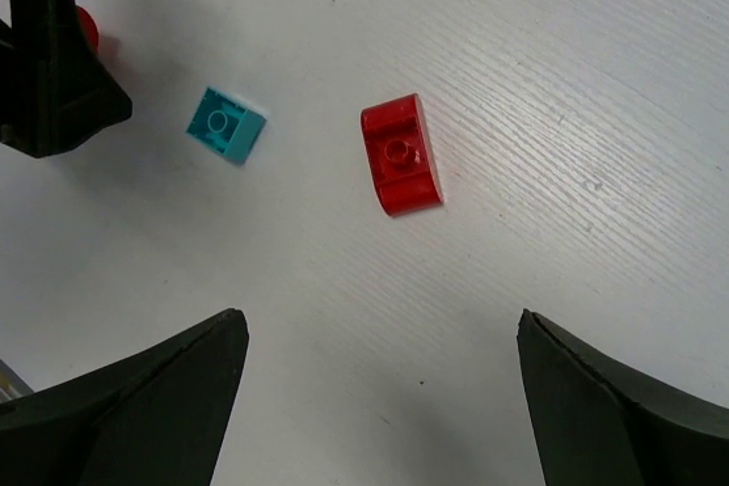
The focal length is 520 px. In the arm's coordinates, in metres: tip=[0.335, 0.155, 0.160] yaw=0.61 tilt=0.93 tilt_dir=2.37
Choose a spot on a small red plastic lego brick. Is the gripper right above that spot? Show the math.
Small red plastic lego brick: at (395, 131)
Spot straight below the gripper: (455, 300)
Gap right in the picture ~ -0.030 m
Gap up in the picture ~ 0.092 m
Picture right, in the arm's axes = (cos(yaw), sin(yaw)) = (cos(0.61), sin(0.61)) = (0.820, 0.573)
Picture up, in the arm's axes = (-sin(yaw), cos(yaw)) = (-0.573, 0.820)
Move = gap right * picture right + gap up * picture up = -0.030 * (0.820, 0.573) + 0.092 * (-0.573, 0.820) = (-0.077, 0.058) m
Target = tip + move = (0.335, 0.155) + (-0.077, 0.058) = (0.258, 0.213) m
Distance to move = sqrt((-0.077)**2 + 0.058**2) = 0.096 m
Lined up (within 0.02 m)? 0.096 >= 0.02, so no
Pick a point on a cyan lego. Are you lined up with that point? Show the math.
Cyan lego: at (223, 125)
Spot straight below the gripper: (455, 300)
Gap right in the picture ~ -0.141 m
Gap up in the picture ~ 0.104 m
Picture right, in the arm's axes = (cos(yaw), sin(yaw)) = (cos(0.61), sin(0.61)) = (0.820, 0.573)
Picture up, in the arm's axes = (-sin(yaw), cos(yaw)) = (-0.573, 0.820)
Move = gap right * picture right + gap up * picture up = -0.141 * (0.820, 0.573) + 0.104 * (-0.573, 0.820) = (-0.175, 0.004) m
Target = tip + move = (0.335, 0.155) + (-0.175, 0.004) = (0.160, 0.159) m
Distance to move = sqrt((-0.175)**2 + 0.004**2) = 0.175 m
Lined up (within 0.02 m)? 0.175 >= 0.02, so no
